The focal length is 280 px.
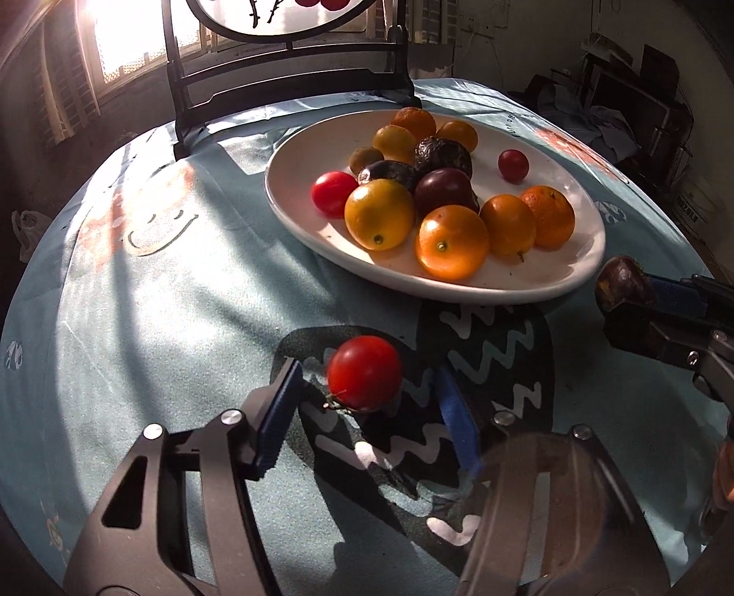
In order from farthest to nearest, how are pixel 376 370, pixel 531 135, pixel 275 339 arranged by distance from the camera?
1. pixel 531 135
2. pixel 275 339
3. pixel 376 370

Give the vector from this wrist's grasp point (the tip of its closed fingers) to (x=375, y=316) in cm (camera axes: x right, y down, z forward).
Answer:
(0.4, -2.2, 0.9)

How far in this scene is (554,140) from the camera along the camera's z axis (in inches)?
12.22

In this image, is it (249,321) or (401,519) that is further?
(249,321)

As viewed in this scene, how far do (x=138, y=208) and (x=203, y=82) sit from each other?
2.728ft

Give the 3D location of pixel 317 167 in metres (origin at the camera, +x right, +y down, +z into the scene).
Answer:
(-0.041, -0.102, 0.214)

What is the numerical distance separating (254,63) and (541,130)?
445 millimetres

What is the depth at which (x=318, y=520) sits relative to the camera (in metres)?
0.084

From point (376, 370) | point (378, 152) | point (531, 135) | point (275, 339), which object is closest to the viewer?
point (376, 370)

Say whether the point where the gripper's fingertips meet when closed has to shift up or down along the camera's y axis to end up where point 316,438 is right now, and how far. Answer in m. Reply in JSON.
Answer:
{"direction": "down", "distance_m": 0.027}

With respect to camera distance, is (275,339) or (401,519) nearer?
(401,519)

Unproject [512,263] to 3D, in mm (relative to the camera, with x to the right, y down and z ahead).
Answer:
(89, -17, 157)

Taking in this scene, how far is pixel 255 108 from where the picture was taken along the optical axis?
0.396 m

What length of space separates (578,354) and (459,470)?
9.6 centimetres

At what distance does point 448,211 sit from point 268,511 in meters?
0.157

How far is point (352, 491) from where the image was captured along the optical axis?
0.305ft

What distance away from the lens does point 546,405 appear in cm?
11.2

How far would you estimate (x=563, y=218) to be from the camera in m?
0.147

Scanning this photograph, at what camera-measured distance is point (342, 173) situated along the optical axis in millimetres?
171

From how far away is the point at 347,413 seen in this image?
0.114m

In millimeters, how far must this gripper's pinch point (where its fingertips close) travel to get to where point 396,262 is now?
56

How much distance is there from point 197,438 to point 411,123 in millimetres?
282

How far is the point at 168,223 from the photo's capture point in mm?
195

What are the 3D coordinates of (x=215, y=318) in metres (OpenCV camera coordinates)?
(-0.084, 0.015, 0.140)

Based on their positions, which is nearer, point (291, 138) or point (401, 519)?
point (401, 519)

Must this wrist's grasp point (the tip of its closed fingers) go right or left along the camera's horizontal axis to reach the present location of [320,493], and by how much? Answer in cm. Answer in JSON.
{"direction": "left", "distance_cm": 1.8}
